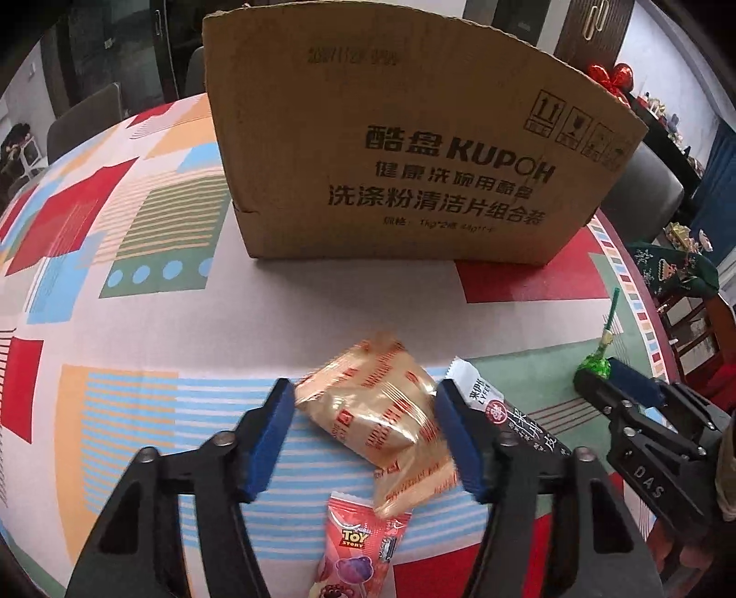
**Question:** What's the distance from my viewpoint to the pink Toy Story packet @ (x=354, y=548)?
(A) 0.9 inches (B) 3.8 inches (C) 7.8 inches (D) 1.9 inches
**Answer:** (B) 3.8 inches

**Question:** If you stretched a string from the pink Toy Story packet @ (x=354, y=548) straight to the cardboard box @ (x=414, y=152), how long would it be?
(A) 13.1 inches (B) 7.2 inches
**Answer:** (B) 7.2 inches

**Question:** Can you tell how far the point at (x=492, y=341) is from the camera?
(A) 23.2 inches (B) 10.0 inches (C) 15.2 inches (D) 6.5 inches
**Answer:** (D) 6.5 inches

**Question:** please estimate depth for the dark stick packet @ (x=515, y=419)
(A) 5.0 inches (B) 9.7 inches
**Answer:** (A) 5.0 inches

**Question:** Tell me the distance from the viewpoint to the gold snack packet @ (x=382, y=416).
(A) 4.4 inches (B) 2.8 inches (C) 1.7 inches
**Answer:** (A) 4.4 inches

